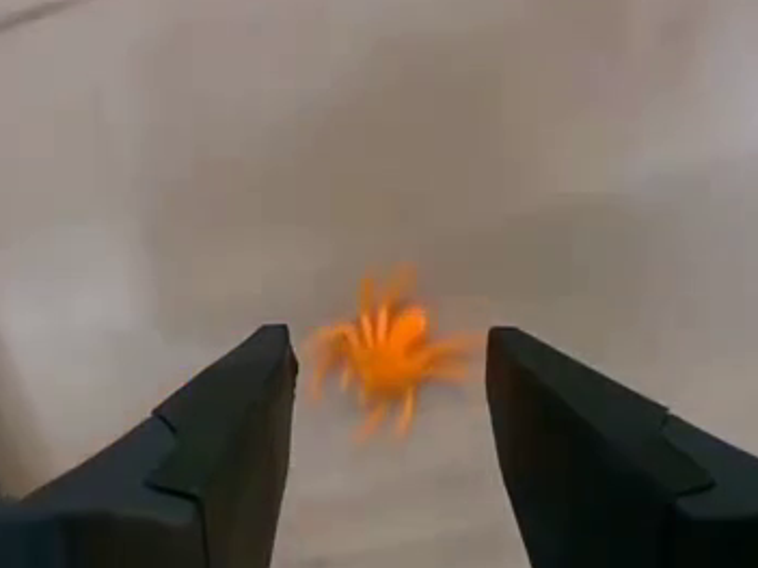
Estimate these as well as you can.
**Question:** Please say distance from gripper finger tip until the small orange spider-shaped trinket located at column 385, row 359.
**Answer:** 2.4 cm

